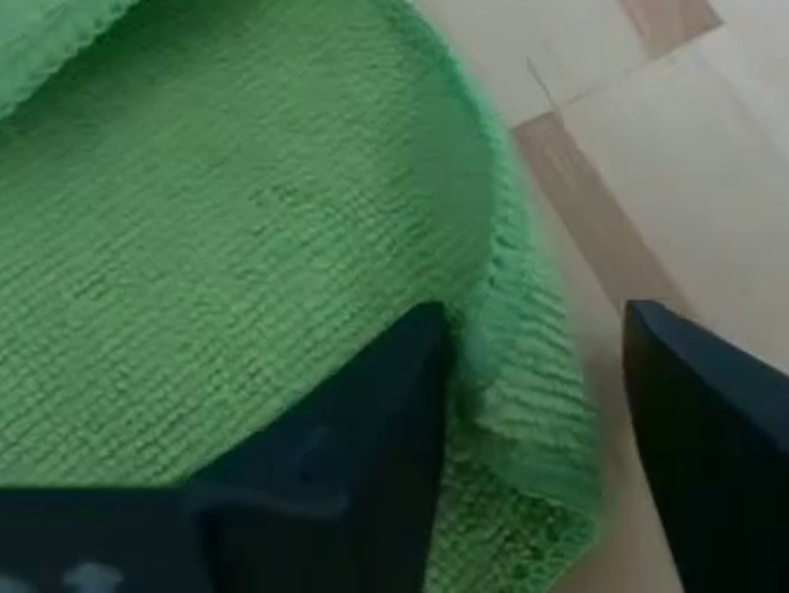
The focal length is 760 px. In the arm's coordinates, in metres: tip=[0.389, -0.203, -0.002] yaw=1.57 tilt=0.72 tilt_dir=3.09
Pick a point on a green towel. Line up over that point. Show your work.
Green towel: pixel (78, 244)
Spot straight below the gripper: (528, 336)
Error right in the image ≈ -0.067 m
Error up in the image ≈ 0.014 m
Image right, in the arm's axes = (cos(yaw), sin(yaw)) = (cos(1.57), sin(1.57)) = (0.001, 1.000)
Image up, in the arm's axes = (-sin(yaw), cos(yaw)) = (-1.000, 0.001)
Move = error right * image right + error up * image up = -0.067 * (0.001, 1.000) + 0.014 * (-1.000, 0.001) = (-0.014, -0.067) m
Goal = tip + move = (0.389, -0.203) + (-0.014, -0.067) = (0.375, -0.270) m
Length of the move = sqrt((-0.014)^2 + (-0.067)^2) = 0.068 m
Lined up already (within 0.02 m)? 0.068 >= 0.02, so no
